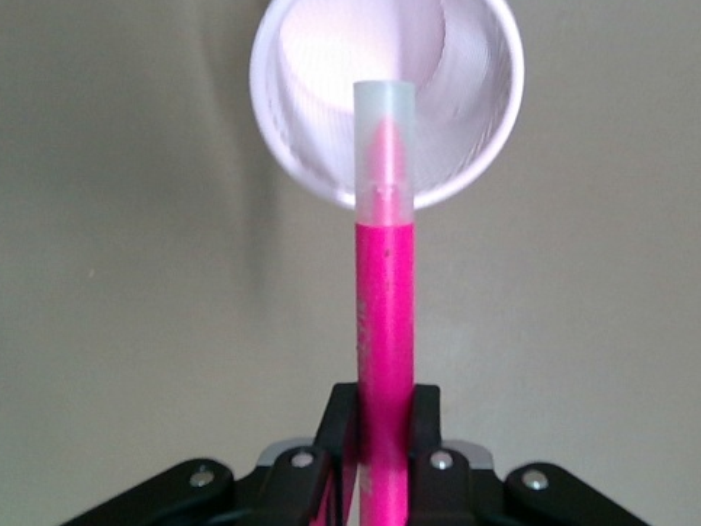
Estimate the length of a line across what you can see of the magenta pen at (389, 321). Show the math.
Real span ≈ 1.4 cm
Edges: (357, 321), (412, 321)
Span in pixels = 412 - 357 = 55 px
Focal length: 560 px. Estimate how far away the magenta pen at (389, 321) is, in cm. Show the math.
Distance from the camera = focal length · real span / span in pixels = 560 · 1.4 / 55 = 14.3 cm
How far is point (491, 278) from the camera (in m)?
0.354
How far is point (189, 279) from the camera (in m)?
0.310
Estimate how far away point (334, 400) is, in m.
0.148
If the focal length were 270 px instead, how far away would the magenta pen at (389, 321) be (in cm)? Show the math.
Distance from the camera = focal length · real span / span in pixels = 270 · 1.4 / 55 = 6.9 cm
